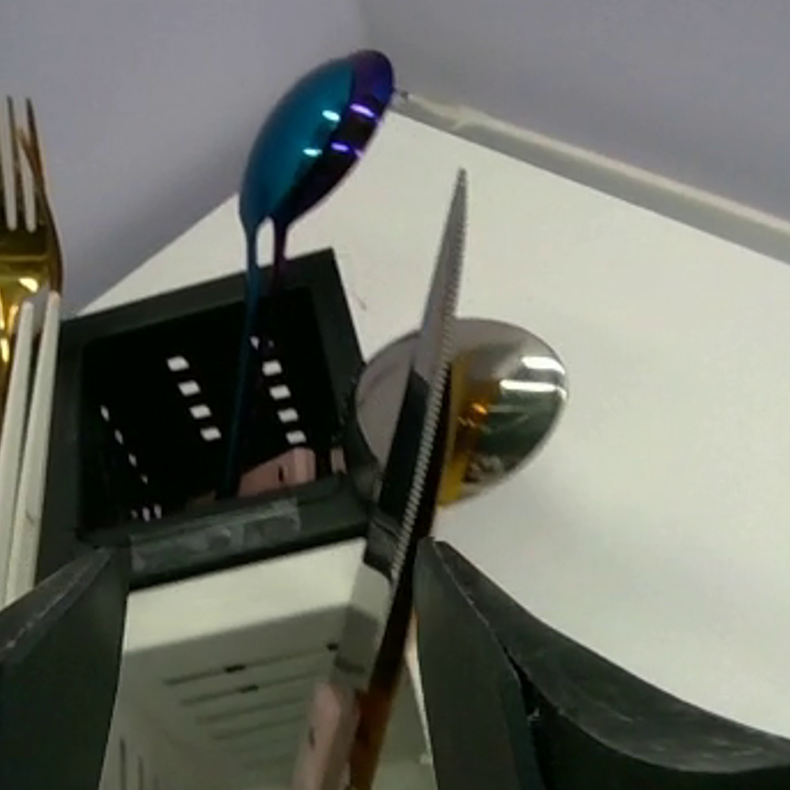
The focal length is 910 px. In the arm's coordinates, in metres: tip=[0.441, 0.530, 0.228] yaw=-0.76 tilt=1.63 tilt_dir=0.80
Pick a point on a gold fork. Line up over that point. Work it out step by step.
Gold fork: at (21, 261)
Going straight down, the gripper lands at: (333, 734)
Error right in the image ≈ -0.085 m
Error up in the image ≈ 0.145 m
Image right, in the arm's axes = (cos(yaw), sin(yaw)) = (cos(-0.76), sin(-0.76)) = (0.725, -0.689)
Image up, in the arm's axes = (-sin(yaw), cos(yaw)) = (0.689, 0.725)
Move = error right × image right + error up × image up = -0.085 × (0.725, -0.689) + 0.145 × (0.689, 0.725) = (0.038, 0.164) m
Goal = tip + move = (0.441, 0.530) + (0.038, 0.164) = (0.479, 0.694) m
Distance to move = √(0.038² + 0.164²) = 0.168 m
Lined up before the move (within 0.02 m)? 0.168 ≥ 0.02, so no
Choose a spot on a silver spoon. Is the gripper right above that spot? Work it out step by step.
Silver spoon: at (507, 369)
Going straight down, the gripper lands at: (333, 734)
Error right in the image ≈ 0.047 m
Error up in the image ≈ 0.050 m
Image right, in the arm's axes = (cos(yaw), sin(yaw)) = (cos(-0.76), sin(-0.76)) = (0.725, -0.689)
Image up, in the arm's axes = (-sin(yaw), cos(yaw)) = (0.689, 0.725)
Move = error right × image right + error up × image up = 0.047 × (0.725, -0.689) + 0.050 × (0.689, 0.725) = (0.069, 0.004) m
Goal = tip + move = (0.441, 0.530) + (0.069, 0.004) = (0.510, 0.534) m
Distance to move = √(0.069² + 0.004²) = 0.069 m
Lined up (within 0.02 m)? 0.069 ≥ 0.02, so no
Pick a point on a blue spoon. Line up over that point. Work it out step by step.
Blue spoon: at (323, 120)
Going straight down, the gripper lands at: (333, 734)
Error right in the image ≈ 0.013 m
Error up in the image ≈ 0.155 m
Image right, in the arm's axes = (cos(yaw), sin(yaw)) = (cos(-0.76), sin(-0.76)) = (0.725, -0.689)
Image up, in the arm's axes = (-sin(yaw), cos(yaw)) = (0.689, 0.725)
Move = error right × image right + error up × image up = 0.013 × (0.725, -0.689) + 0.155 × (0.689, 0.725) = (0.116, 0.103) m
Goal = tip + move = (0.441, 0.530) + (0.116, 0.103) = (0.557, 0.633) m
Distance to move = √(0.116² + 0.103²) = 0.155 m
Lined up before the move (within 0.02 m)? 0.155 ≥ 0.02, so no
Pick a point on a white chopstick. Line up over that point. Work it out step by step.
White chopstick: at (14, 411)
Going straight down, the gripper lands at: (333, 734)
Error right in the image ≈ -0.057 m
Error up in the image ≈ 0.052 m
Image right, in the arm's axes = (cos(yaw), sin(yaw)) = (cos(-0.76), sin(-0.76)) = (0.725, -0.689)
Image up, in the arm's axes = (-sin(yaw), cos(yaw)) = (0.689, 0.725)
Move = error right × image right + error up × image up = -0.057 × (0.725, -0.689) + 0.052 × (0.689, 0.725) = (-0.005, 0.077) m
Goal = tip + move = (0.441, 0.530) + (-0.005, 0.077) = (0.436, 0.607) m
Distance to move = √((-0.005)² + 0.077²) = 0.077 m
Lined up before the move (within 0.02 m)? 0.077 ≥ 0.02, so no
